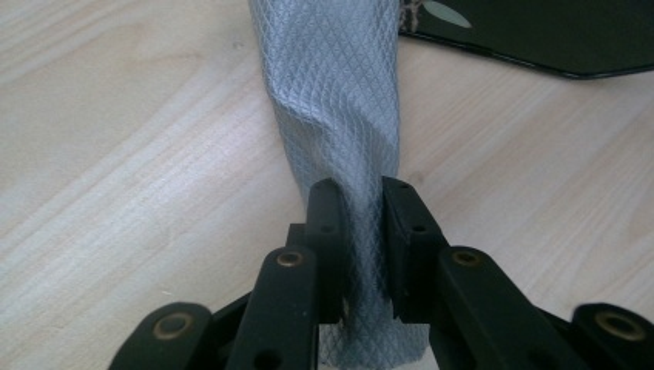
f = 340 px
[INFO] distance from the grey cloth at <332, 99> to point <198, 159>: 6.1 cm
[INFO] closest to lens, the grey cloth at <332, 99> or point <585, 36>: the grey cloth at <332, 99>
[INFO] depth of point <347, 333>: 7.8 cm
[INFO] measured depth of point <36, 199>: 11.1 cm
[INFO] measured distance point <347, 333> to point <448, 173>: 8.2 cm
[INFO] distance between point <562, 221> and point <36, 199>: 20.0 cm
[INFO] front-most of point <198, 159>, point <562, 221>: point <198, 159>
